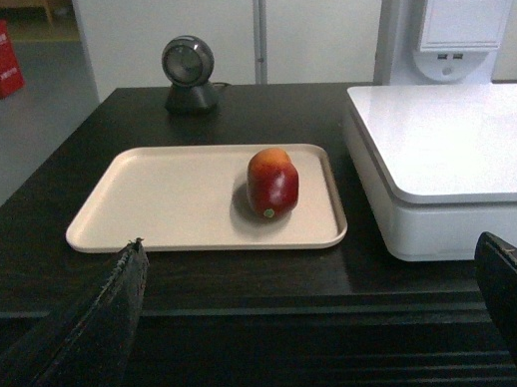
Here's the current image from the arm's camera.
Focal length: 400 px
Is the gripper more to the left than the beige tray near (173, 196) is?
No.
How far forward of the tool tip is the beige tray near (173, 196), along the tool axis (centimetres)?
About 33.6 cm.
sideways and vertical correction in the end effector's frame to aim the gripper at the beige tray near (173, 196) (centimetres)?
13.0 cm to the left, 21.5 cm down.
